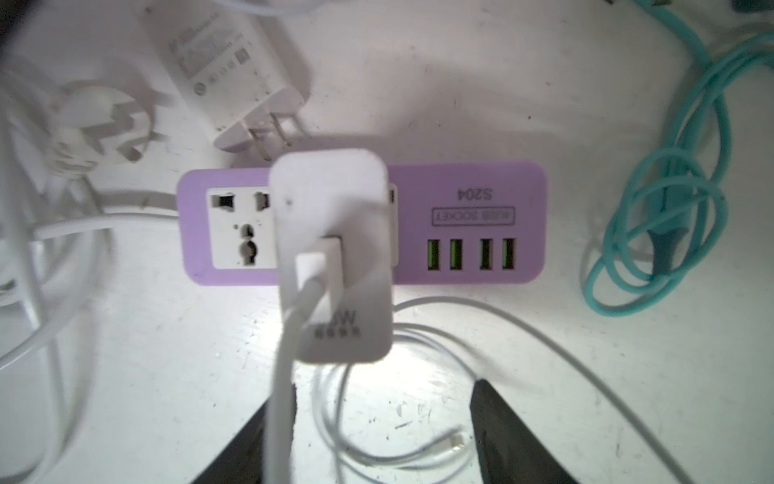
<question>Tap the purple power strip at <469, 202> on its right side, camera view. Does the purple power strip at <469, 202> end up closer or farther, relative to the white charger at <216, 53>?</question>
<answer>closer</answer>
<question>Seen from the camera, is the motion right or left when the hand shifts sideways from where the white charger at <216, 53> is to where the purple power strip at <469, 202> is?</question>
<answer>right</answer>
